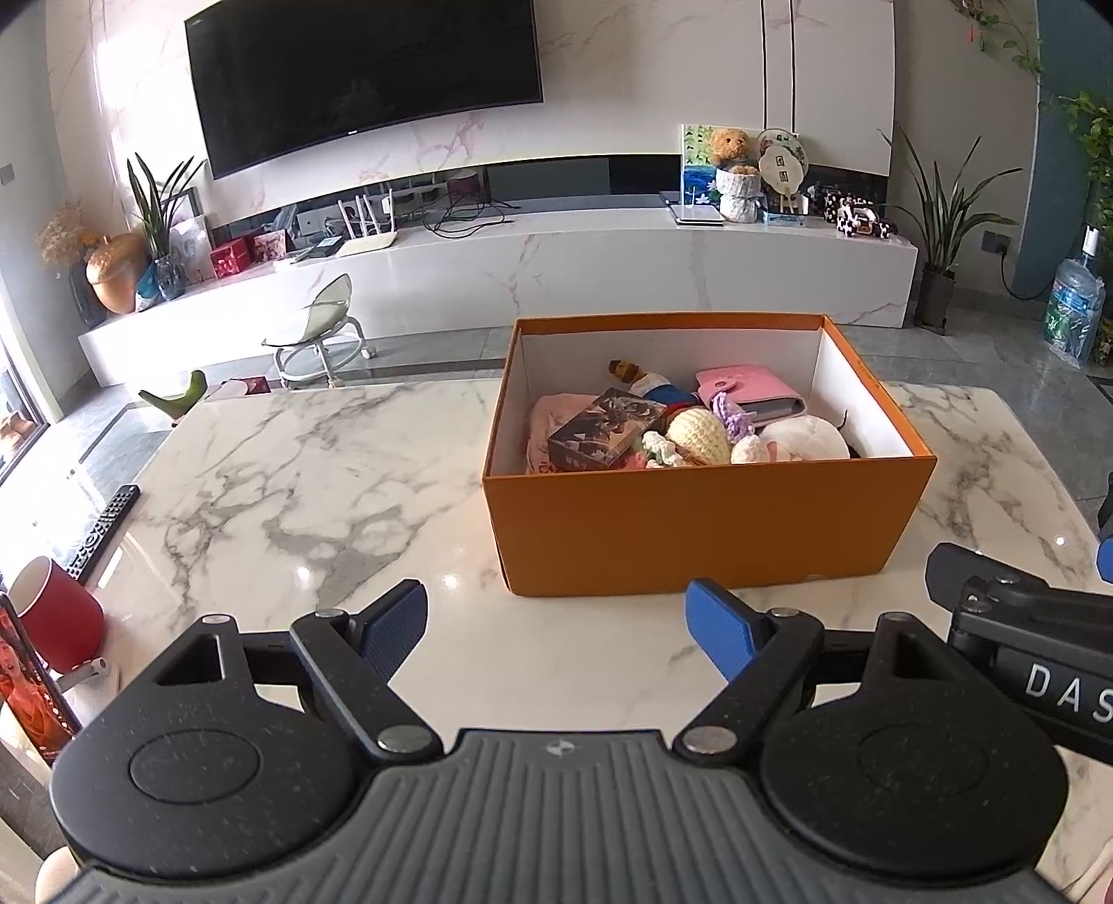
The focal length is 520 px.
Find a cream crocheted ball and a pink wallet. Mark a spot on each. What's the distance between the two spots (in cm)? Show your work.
Cream crocheted ball: at (697, 431), depth ≈ 32.2 cm
Pink wallet: at (751, 387), depth ≈ 41.3 cm
Offset across the image ≈ 8.6 cm
Depth offset = 41.3 - 32.2 = 9.1 cm
Total distance = √(offset across the image² + depth offset²) = √(8.6² + 9.1²) = 12.5 cm
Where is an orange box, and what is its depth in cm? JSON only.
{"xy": [786, 522], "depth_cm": 30.9}
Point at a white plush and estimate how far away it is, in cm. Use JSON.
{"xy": [805, 437], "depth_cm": 36.3}
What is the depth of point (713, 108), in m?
1.293
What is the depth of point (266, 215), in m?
1.582
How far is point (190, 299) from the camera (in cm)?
149.4
